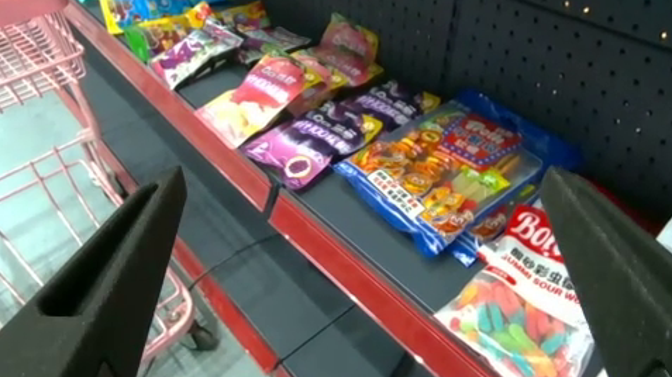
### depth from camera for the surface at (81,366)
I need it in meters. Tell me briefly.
The depth is 0.072 meters.

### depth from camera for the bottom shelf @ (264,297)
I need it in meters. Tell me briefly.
The depth is 0.912 meters.

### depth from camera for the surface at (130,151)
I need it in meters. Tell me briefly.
The depth is 1.228 meters.

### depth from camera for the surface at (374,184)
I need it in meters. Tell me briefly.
The depth is 0.509 meters.

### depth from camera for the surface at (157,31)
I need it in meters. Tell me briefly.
The depth is 0.812 meters.

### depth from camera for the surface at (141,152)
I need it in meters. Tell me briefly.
The depth is 1.219 meters.

